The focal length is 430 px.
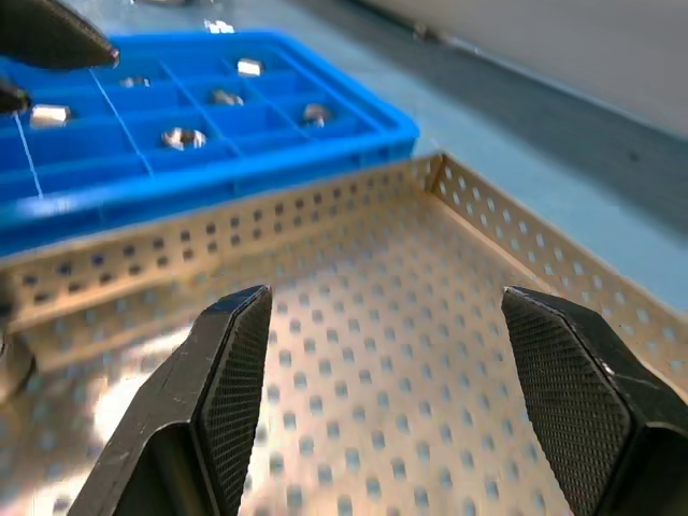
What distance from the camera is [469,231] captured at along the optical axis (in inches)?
12.92

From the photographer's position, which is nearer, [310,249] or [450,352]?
[450,352]

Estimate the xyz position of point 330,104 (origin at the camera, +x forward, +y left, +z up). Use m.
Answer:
(0.372, 0.006, 0.136)

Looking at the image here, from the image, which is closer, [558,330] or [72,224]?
[558,330]

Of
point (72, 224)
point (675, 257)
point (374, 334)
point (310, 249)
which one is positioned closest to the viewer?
point (72, 224)

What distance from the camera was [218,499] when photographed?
0.066 meters

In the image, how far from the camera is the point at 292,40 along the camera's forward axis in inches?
16.96

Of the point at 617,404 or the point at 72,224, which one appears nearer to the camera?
the point at 617,404

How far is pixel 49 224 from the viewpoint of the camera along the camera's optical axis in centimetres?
19.2

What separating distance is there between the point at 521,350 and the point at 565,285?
22.2 cm

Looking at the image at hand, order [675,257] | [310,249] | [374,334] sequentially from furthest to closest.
[675,257] > [310,249] > [374,334]

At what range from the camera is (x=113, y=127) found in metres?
0.296

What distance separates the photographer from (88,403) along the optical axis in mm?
187

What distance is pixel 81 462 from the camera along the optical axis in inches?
6.63

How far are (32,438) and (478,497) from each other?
0.190 metres

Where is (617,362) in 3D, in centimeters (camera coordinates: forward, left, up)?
(6.7, -4.5, -1.7)

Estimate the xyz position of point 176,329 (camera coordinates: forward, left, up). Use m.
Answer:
(0.222, 0.085, -0.037)

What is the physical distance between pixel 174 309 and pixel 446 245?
0.191 metres

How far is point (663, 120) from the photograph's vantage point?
524 mm

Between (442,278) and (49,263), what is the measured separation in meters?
0.225

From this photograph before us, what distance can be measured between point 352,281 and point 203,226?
0.314 feet

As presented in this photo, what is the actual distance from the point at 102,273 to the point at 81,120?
156mm

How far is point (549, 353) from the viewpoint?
0.269ft
